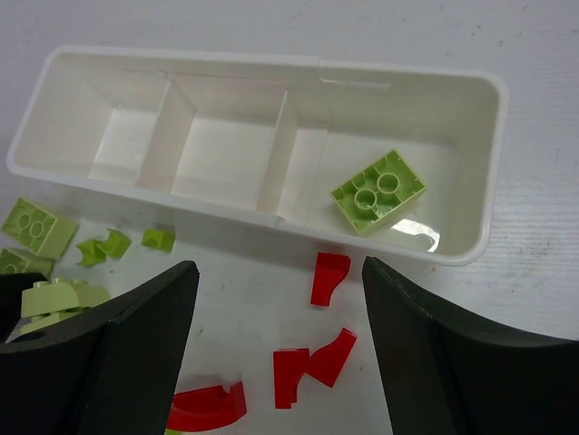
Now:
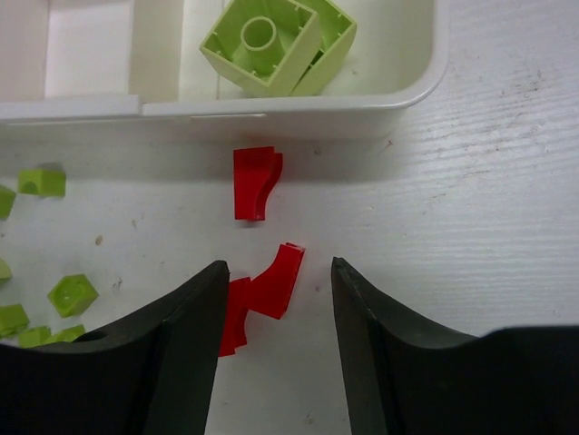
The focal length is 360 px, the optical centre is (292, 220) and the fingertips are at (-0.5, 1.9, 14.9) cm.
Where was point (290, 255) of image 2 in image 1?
[346, 339]
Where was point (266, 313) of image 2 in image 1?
[321, 381]
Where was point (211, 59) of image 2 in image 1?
[334, 204]
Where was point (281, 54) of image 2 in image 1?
[374, 216]
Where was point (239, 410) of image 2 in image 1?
out of view
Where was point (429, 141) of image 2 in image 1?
[463, 274]
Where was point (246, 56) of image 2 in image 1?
[350, 206]
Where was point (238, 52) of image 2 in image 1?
[345, 201]
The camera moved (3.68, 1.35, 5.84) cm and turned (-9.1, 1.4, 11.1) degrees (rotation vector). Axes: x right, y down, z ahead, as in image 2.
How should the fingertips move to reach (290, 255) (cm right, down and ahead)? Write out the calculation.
Same point in image 1: (346, 339)
Lens distortion: small
Without the rotation = (346, 339) rotated by (9.1, -1.4, -11.1) degrees = (351, 267)
Shift in x = 351 − 290 = 61 px
Pixels from centre = 351 − 292 = 59 px
Depth = (focal length × move right − pixels from centre × move ahead) ÷ shift = (360 × 3.68 − 59 × 5.84) ÷ 61 = (1324.8 − 344.56) ÷ 61 = 980.24 ÷ 61 = 16.1 cm
Right of the camera = (x − centre x) × depth ÷ focal length = (290 − 292) × 16.1 ÷ 360 = -0.1 cm
Down from the camera = (y − centre y) × depth ÷ focal length = (255 − 220) × 16.1 ÷ 360 = 1.6 cm
Offset = (right, down, depth) − fingertips = (-0.1, 1.6, 16.1) − (-0.5, 1.9, 14.9) = (0.4, -0.3, 1.2) cm
Between the fingers? maybe
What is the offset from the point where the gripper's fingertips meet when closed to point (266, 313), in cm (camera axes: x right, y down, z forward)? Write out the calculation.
Same point in image 1: (321, 381)
Lens distortion: small
Without the rotation = (321, 381) rotated by (9.1, -1.4, -11.1) degrees = (334, 309)
Shift in x = 334 − 266 = 68 px
Pixels from centre = 334 − 292 = 42 px
Depth = (focal length × move right − pixels from centre × move ahead) ÷ shift = (360 × 3.68 − 42 × 5.84) ÷ 68 = (1324.8 − 245.28) ÷ 68 = 1079.52 ÷ 68 = 15.9 cm
Right of the camera = (x − centre x) × depth ÷ focal length = (266 − 292) × 15.9 ÷ 360 = -1.1 cm
Down from the camera = (y − centre y) × depth ÷ focal length = (313 − 220) × 15.9 ÷ 360 = 4.1 cm
Offset = (right, down, depth) − fingertips = (-1.1, 4.1, 15.9) − (-0.5, 1.9, 14.9) = (-0.6, 2.2, 1.0) cm
Between the fingers? no
